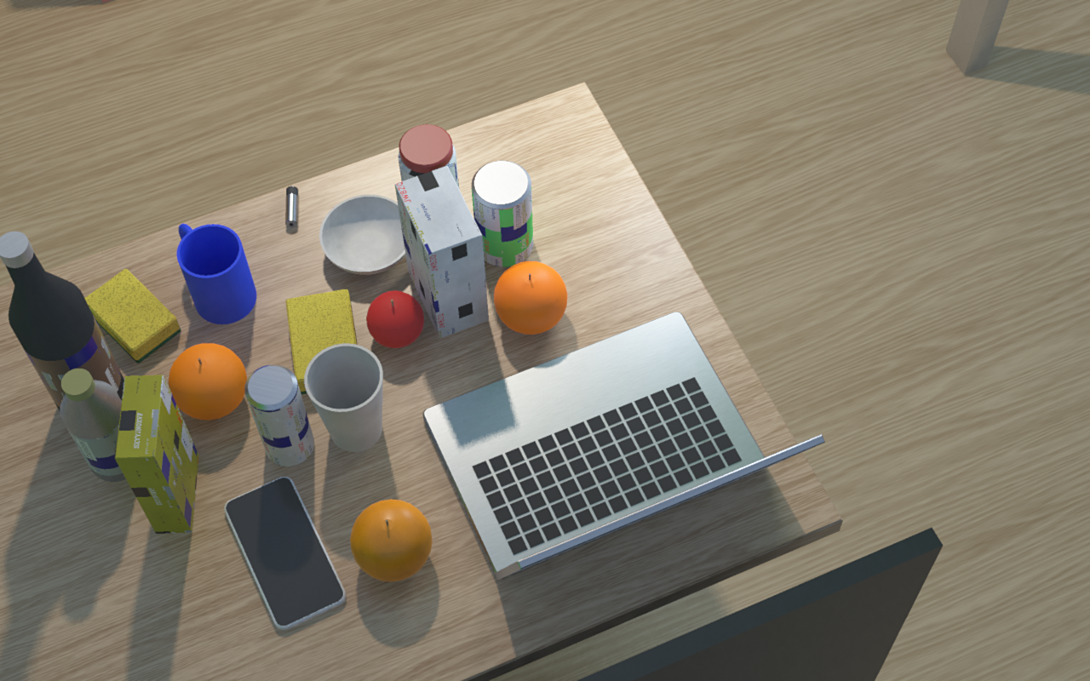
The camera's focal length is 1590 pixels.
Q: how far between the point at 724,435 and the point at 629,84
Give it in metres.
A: 1.26 meters.
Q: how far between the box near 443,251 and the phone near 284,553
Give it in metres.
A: 0.35 meters.
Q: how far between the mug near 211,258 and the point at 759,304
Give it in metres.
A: 1.07 meters.
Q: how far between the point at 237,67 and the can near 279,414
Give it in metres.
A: 1.41 meters.
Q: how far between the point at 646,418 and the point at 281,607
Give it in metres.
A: 0.43 meters.
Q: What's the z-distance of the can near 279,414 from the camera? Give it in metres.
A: 1.59 meters.
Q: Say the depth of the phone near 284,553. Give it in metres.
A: 1.63 meters.
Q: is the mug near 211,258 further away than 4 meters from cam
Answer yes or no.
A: No.
